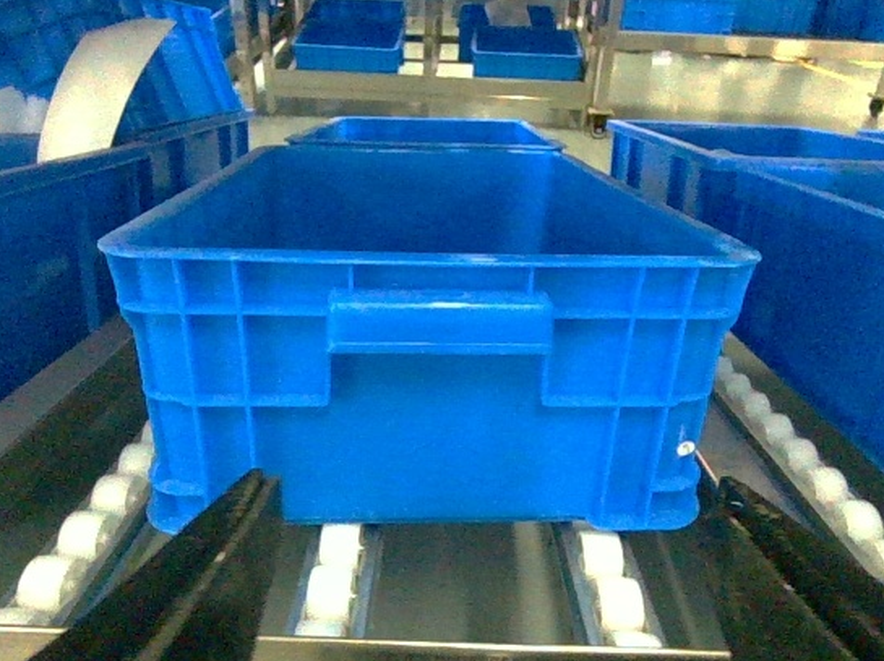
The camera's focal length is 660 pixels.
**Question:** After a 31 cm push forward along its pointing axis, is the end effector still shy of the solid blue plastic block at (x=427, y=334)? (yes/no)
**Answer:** No

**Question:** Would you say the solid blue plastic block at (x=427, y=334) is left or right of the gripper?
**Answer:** Left

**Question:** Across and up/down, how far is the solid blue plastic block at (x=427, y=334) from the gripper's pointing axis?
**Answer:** Left 1.2 cm, down 8.5 cm

